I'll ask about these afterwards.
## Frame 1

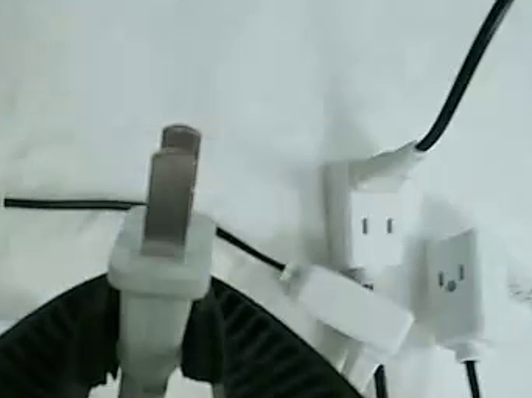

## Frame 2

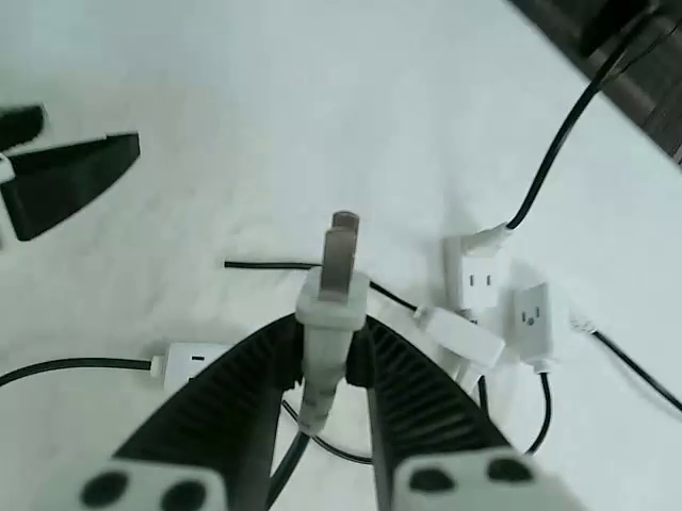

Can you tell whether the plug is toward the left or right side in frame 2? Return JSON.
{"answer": "right"}

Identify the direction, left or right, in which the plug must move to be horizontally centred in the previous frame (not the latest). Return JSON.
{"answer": "left"}

